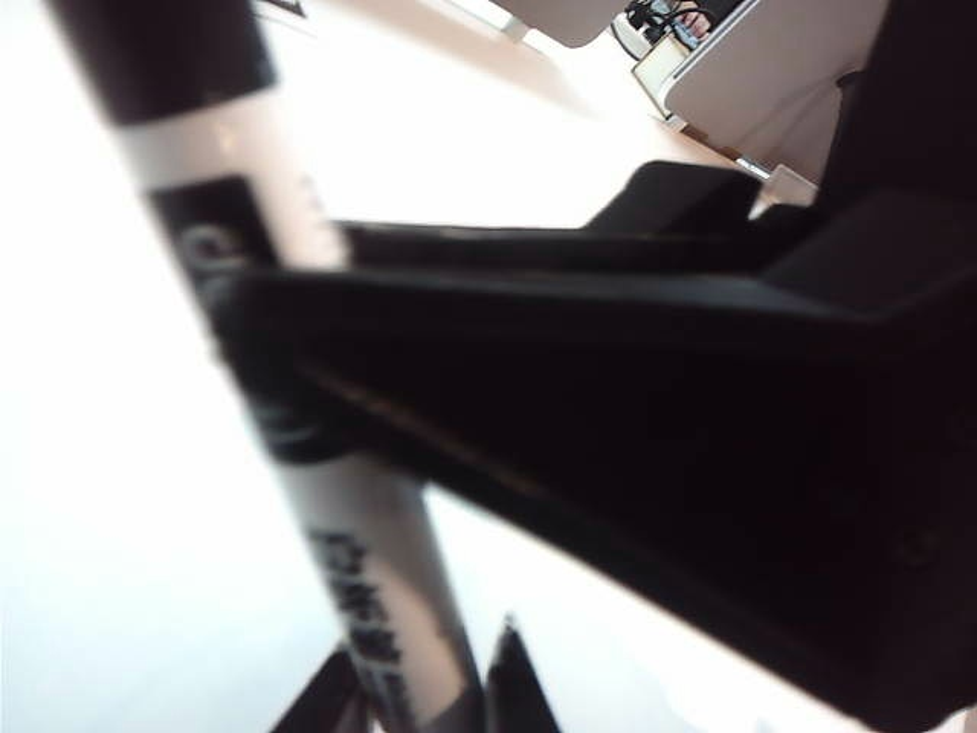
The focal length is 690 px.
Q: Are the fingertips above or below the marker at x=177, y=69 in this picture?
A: below
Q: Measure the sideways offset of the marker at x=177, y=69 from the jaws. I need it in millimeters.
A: left: 14 millimeters
